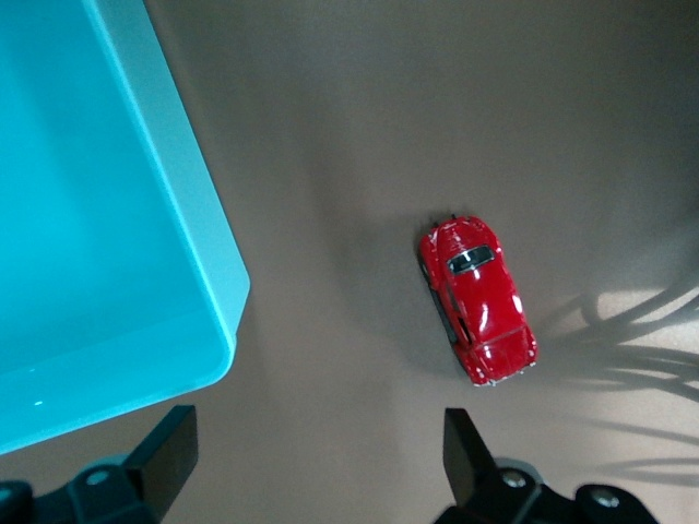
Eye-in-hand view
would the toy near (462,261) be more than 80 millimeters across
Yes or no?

no

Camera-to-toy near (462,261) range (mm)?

237

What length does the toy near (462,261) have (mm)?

99

